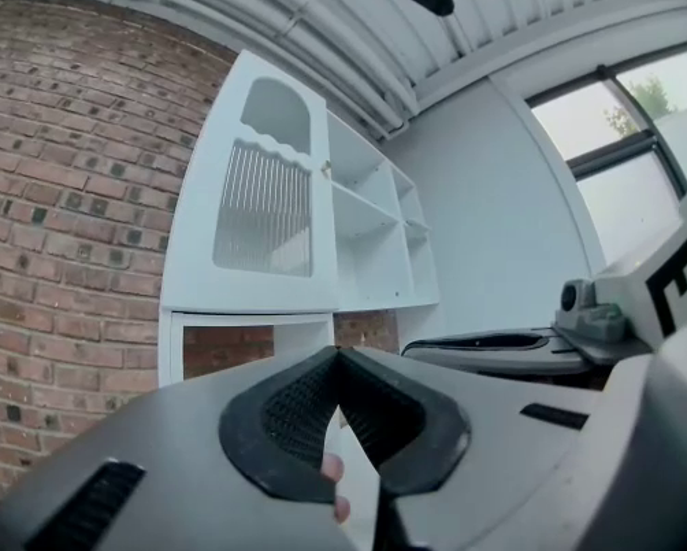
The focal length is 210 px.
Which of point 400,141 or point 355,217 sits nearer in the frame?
point 355,217

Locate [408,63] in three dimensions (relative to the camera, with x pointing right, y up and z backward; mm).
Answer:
(520, 1565, -1056)

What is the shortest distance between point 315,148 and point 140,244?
511 millimetres

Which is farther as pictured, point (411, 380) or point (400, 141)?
point (400, 141)

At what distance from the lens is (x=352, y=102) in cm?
105.8

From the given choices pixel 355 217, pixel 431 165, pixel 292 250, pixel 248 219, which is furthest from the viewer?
pixel 431 165

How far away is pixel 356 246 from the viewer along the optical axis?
2.879 ft

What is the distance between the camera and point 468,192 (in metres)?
1.106

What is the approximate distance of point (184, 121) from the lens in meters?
0.469

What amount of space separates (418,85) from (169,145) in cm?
179.8

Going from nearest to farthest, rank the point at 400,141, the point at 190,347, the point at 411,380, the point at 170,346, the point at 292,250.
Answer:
1. the point at 411,380
2. the point at 170,346
3. the point at 292,250
4. the point at 190,347
5. the point at 400,141

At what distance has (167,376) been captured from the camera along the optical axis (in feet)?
0.646

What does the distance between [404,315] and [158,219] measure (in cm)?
109.4

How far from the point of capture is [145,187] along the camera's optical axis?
1.291ft

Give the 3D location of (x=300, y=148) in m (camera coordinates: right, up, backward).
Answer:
(-0.098, 0.289, -0.413)

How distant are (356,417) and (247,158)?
0.398 metres

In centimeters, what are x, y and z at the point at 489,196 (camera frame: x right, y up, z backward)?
(86.4, 43.9, -102.7)

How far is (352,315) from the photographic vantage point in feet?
3.028

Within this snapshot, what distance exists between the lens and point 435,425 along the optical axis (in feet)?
0.170

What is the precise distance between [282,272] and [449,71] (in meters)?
1.925

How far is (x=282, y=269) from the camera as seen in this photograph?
0.339 metres

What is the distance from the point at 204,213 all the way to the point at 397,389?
0.307 metres

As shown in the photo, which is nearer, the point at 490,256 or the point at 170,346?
the point at 170,346
